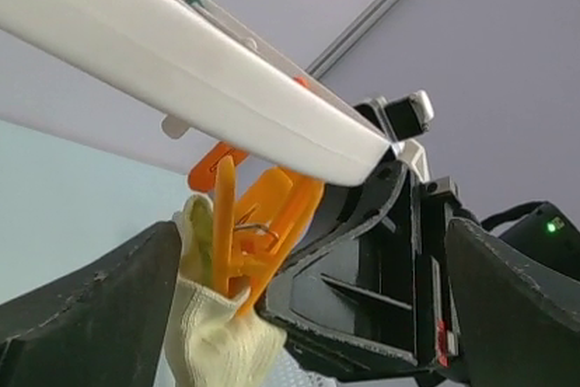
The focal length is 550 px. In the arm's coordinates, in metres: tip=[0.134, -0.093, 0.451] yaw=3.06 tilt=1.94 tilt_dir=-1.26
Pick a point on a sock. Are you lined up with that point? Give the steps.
Sock: pixel (216, 375)
Going straight down, the gripper lands: below the image
Gap right in the image ≈ 0.020 m
Gap up in the image ≈ 0.018 m
Image right, in the arm's axes = (cos(yaw), sin(yaw)) = (cos(3.06), sin(3.06)) = (-0.997, 0.082)
Image up, in the arm's axes = (-sin(yaw), cos(yaw)) = (-0.082, -0.997)
Move = gap right × image right + gap up × image up = 0.020 × (-0.997, 0.082) + 0.018 × (-0.082, -0.997) = (-0.021, -0.016) m
New position = tip + move = (0.134, -0.093) + (-0.021, -0.016) = (0.113, -0.109) m
Length of the move = √((-0.021)² + (-0.016)²) = 0.026 m
Lined up (within 0.02 m)? 0.026 ≥ 0.02, so no
